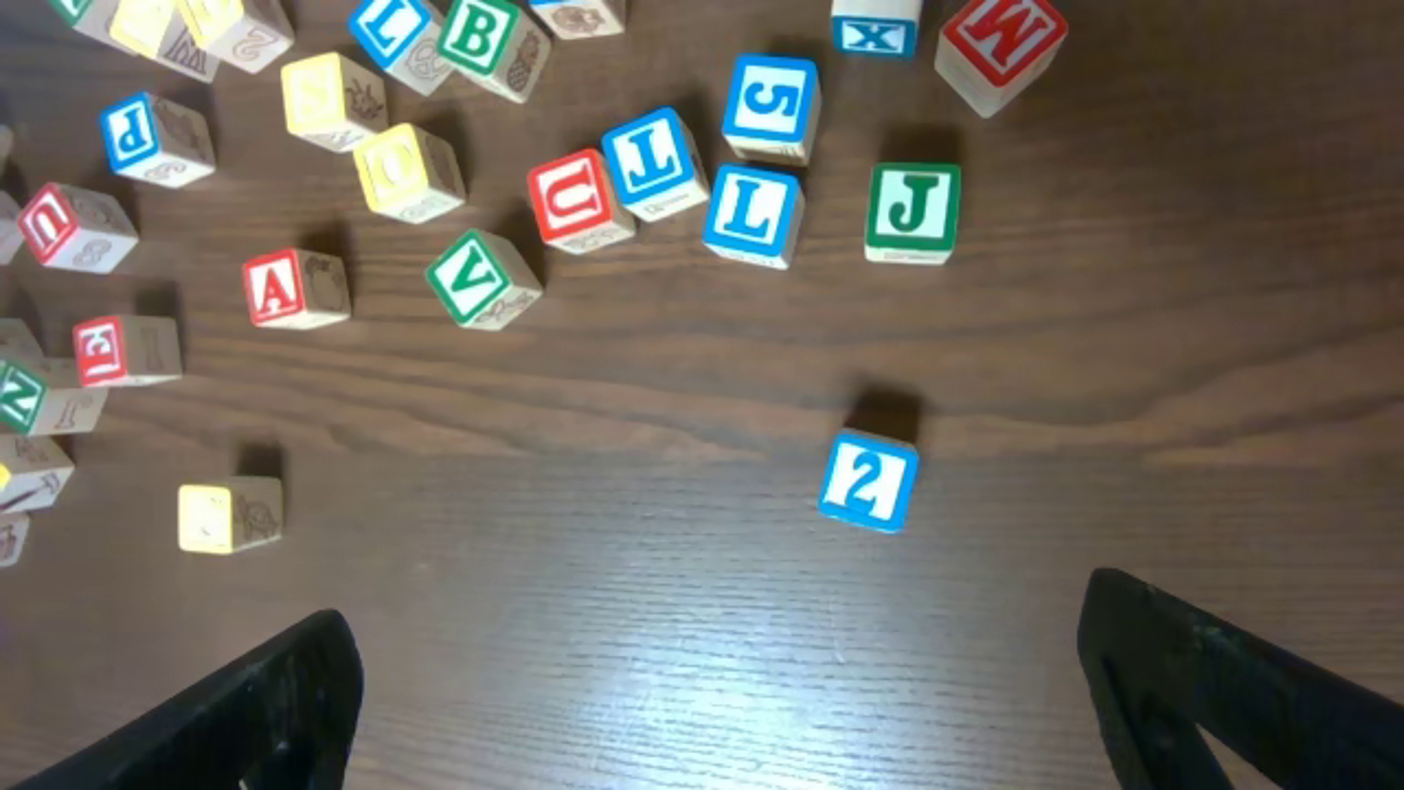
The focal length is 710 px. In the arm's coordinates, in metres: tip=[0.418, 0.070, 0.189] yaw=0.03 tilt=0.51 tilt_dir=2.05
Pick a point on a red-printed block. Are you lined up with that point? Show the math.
Red-printed block: pixel (575, 198)
Where the gripper would land: (812, 492)
Gap right in the picture ~ -0.088 m
Gap up in the picture ~ 0.114 m
Picture right, in the arm's axes = (cos(yaw), sin(yaw)) = (cos(0.03), sin(0.03)) = (1.000, 0.030)
Picture up, in the arm's axes = (-sin(yaw), cos(yaw)) = (-0.030, 1.000)
Move = gap right * picture right + gap up * picture up = -0.088 * (1.000, 0.030) + 0.114 * (-0.030, 1.000) = (-0.091, 0.111) m
New position = tip + move = (0.418, 0.070) + (-0.091, 0.111) = (0.327, 0.181) m
Distance to move = sqrt((-0.091)**2 + 0.111**2) = 0.144 m
Lined up (within 0.02 m)? 0.144 >= 0.02, so no
